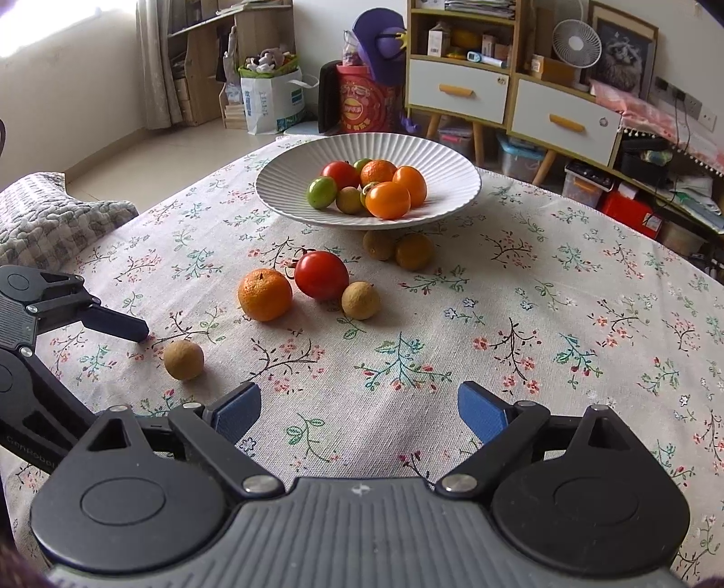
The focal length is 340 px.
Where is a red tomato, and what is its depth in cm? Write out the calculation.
Position in the image: (320, 272)
Edges: (294, 275), (348, 275)
Size in the image = 348 − 294 = 54 px
Physical size ≈ 3.6 cm
Depth = focal length × physical size / size in the image = 340 × 3.6 / 54 = 22.7 cm
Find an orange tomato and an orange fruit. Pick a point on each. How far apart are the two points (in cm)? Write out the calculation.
Orange tomato: pixel (388, 201), depth ≈ 24.6 cm
Orange fruit: pixel (265, 291), depth ≈ 20.8 cm
Difference in the image plane ≈ 10.8 cm
Depth difference = 24.6 − 20.8 = 3.8 cm
Straight-line distance = √(difference in the image plane² + depth difference²) = √(10.8² + 3.8²) = 11.4 cm
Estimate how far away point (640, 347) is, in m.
0.194
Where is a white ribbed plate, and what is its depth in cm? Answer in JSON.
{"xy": [453, 180], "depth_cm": 29.6}
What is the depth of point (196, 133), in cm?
163.7
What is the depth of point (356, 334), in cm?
21.7
